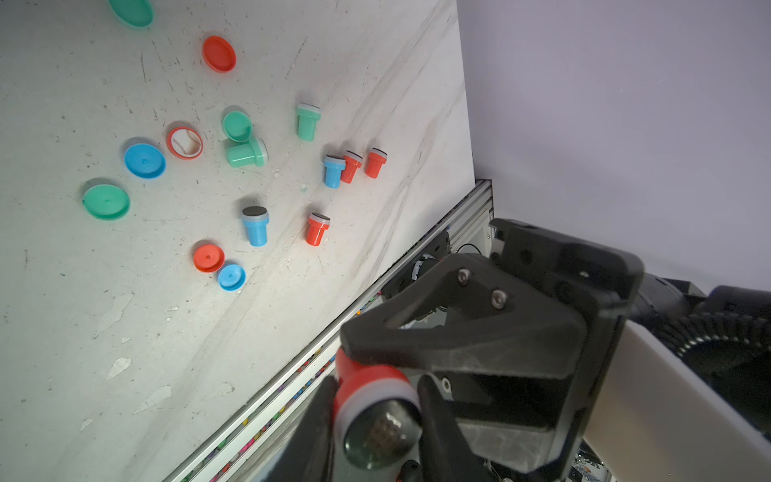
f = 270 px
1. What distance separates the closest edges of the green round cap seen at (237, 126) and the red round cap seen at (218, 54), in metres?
0.033 m
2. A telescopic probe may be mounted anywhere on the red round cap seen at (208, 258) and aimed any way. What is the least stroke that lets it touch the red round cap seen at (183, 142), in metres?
0.077 m
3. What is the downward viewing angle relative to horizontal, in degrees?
43 degrees
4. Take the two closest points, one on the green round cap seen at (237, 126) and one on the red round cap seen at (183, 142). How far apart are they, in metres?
0.024 m
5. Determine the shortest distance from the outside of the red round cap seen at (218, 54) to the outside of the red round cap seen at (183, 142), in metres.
0.057 m
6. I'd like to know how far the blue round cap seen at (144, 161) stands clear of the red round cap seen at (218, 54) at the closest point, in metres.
0.085 m
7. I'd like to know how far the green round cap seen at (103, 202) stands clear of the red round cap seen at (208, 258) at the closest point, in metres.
0.060 m
